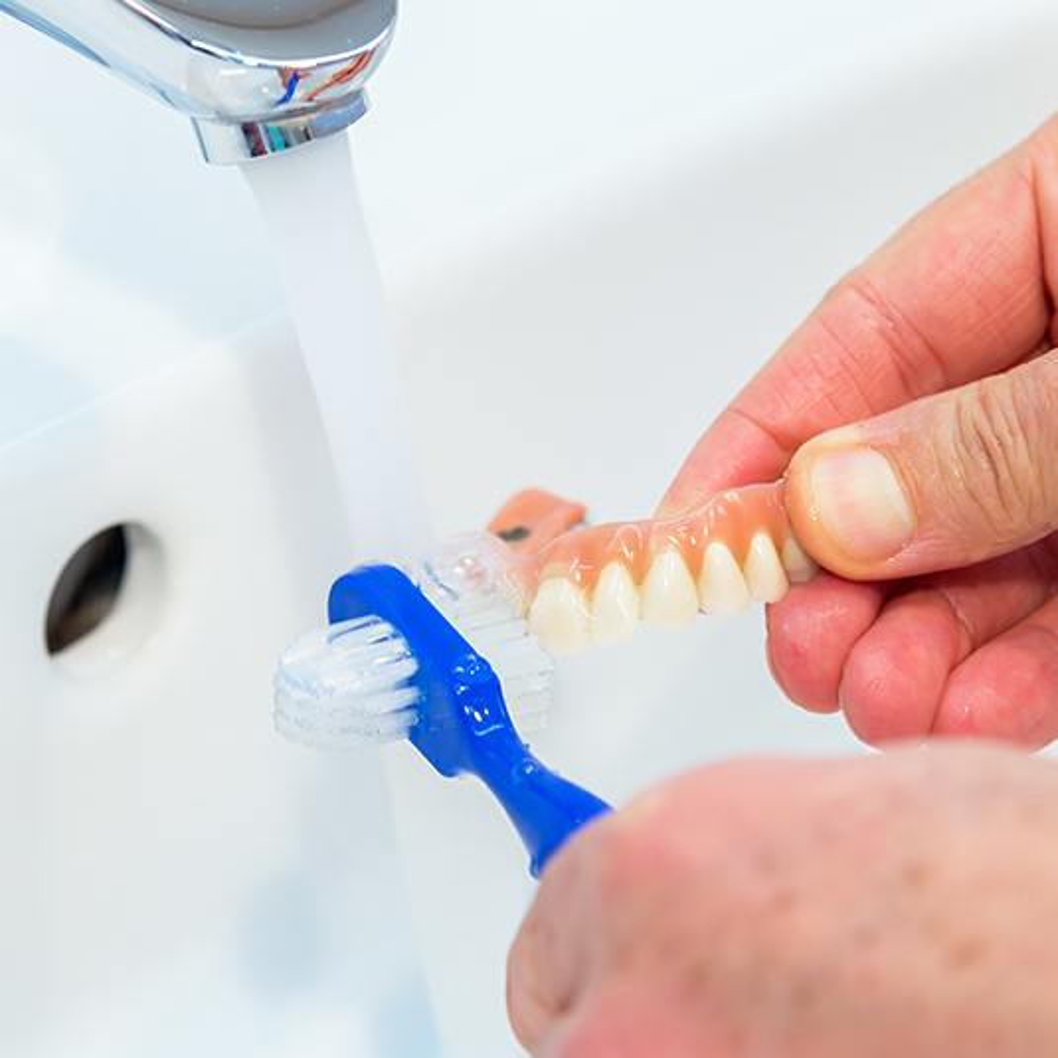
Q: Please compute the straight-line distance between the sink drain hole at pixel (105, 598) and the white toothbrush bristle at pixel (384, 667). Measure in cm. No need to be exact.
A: Approx. 8 cm
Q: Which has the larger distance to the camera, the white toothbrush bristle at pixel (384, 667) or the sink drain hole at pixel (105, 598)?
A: The sink drain hole
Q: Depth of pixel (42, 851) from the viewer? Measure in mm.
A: Approx. 464 mm
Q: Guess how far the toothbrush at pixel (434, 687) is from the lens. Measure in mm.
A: Approx. 409 mm
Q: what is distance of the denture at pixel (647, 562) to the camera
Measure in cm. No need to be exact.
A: Approx. 42 cm
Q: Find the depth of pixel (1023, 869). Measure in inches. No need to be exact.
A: Approx. 11 in
